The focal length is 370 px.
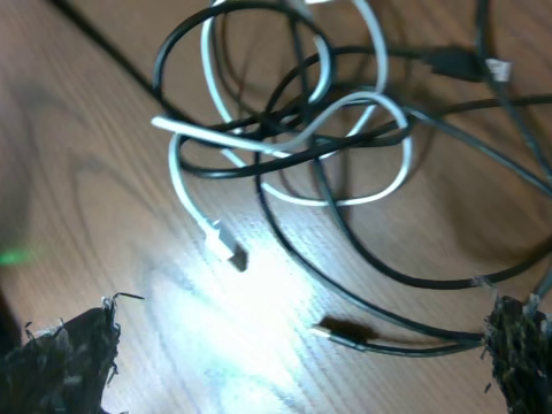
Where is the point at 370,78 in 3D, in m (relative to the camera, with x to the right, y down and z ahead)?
(0.059, -0.080, 0.228)

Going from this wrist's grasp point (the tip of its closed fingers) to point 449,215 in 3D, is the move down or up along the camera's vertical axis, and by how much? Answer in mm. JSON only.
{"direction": "up", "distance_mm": 29}

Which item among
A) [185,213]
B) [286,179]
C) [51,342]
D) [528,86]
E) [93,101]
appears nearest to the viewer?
[51,342]

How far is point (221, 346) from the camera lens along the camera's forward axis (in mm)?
273

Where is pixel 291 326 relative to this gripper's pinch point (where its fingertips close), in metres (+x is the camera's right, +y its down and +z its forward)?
(0.007, 0.046, 0.157)

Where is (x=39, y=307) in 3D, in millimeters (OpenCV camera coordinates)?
(-215, 92, 347)

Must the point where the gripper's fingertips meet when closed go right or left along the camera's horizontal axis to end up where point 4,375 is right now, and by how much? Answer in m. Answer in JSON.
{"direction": "left", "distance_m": 0.052}

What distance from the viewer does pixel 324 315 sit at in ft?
0.796

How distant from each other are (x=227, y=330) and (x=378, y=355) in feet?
0.353

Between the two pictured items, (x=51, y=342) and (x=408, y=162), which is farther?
(x=408, y=162)

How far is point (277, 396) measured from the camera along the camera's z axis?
10.09 inches

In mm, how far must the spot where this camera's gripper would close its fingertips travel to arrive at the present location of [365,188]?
153

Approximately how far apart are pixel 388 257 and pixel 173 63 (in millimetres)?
211

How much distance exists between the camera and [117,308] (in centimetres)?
31.1

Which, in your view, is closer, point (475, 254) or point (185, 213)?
point (475, 254)

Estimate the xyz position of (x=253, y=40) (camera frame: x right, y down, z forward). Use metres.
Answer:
(-0.015, -0.116, 0.259)

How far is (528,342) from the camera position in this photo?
7.4 centimetres

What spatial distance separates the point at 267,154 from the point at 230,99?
0.163ft

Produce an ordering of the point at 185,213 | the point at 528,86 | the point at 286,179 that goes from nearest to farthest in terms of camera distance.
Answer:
the point at 528,86
the point at 286,179
the point at 185,213

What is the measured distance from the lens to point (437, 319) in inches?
8.49

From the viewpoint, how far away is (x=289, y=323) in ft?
0.829

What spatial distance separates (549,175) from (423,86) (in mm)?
83

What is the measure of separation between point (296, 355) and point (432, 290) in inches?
3.94

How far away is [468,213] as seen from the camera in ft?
0.684

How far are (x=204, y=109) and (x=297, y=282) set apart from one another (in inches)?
5.56

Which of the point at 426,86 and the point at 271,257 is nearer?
the point at 426,86

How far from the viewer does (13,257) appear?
36.0cm
